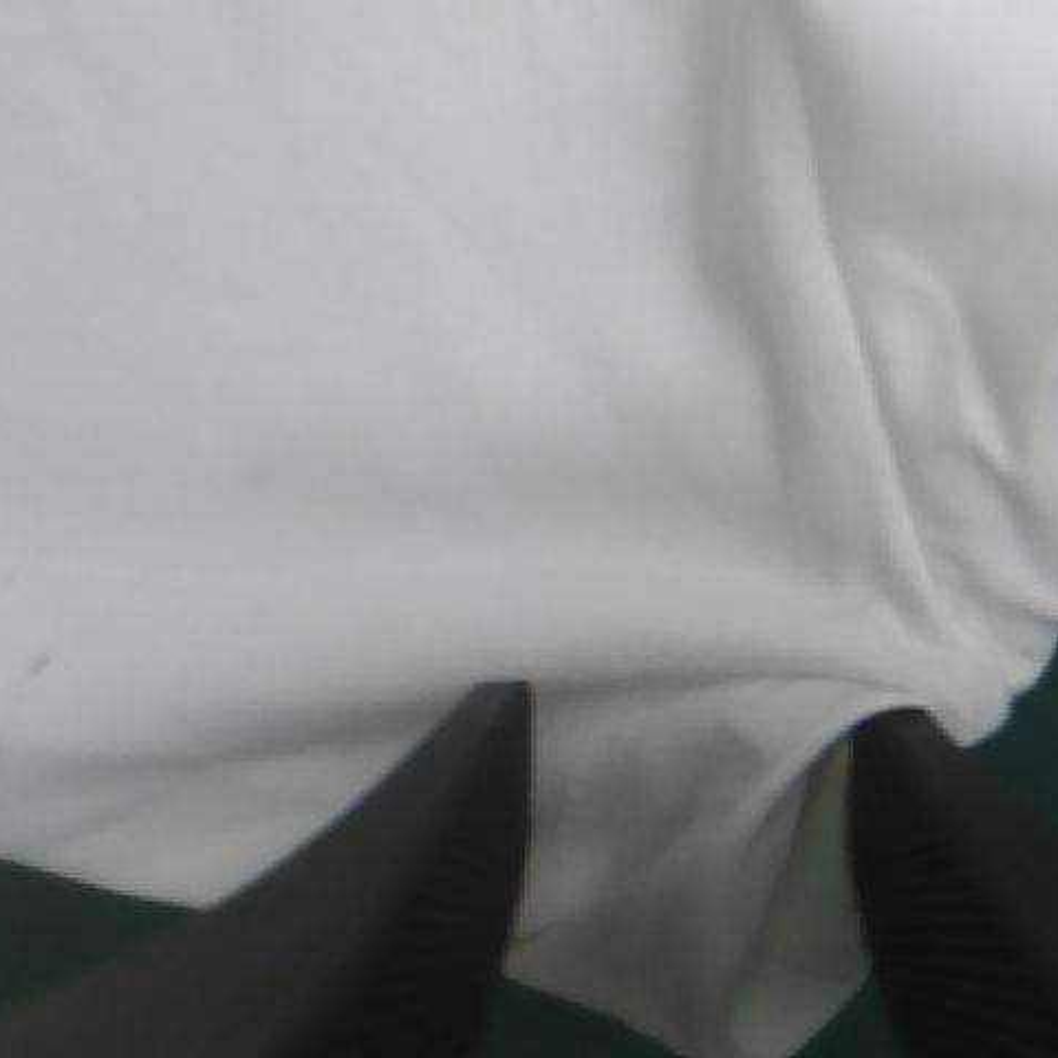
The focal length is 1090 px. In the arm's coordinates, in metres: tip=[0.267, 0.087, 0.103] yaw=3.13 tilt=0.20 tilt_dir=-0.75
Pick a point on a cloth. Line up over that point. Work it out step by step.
Cloth: pixel (693, 364)
Going straight down, the gripper lands at: (712, 689)
Gap right in the picture ≈ -0.003 m
Gap up in the picture ≈ 0.042 m
Picture right, in the arm's axes = (cos(yaw), sin(yaw)) = (cos(3.13), sin(3.13)) = (-1.000, 0.012)
Picture up, in the arm's axes = (-sin(yaw), cos(yaw)) = (-0.012, -1.000)
Move = gap right · picture right + gap up · picture up = -0.003 · (-1.000, 0.012) + 0.042 · (-0.012, -1.000) = (0.002, -0.042) m
Goal = tip + move = (0.267, 0.087) + (0.002, -0.042) = (0.269, 0.045) m
Distance to move = √(0.002² + (-0.042)²) = 0.042 m
Lined up before the move (within 0.02 m)? 0.042 ≥ 0.02, so no
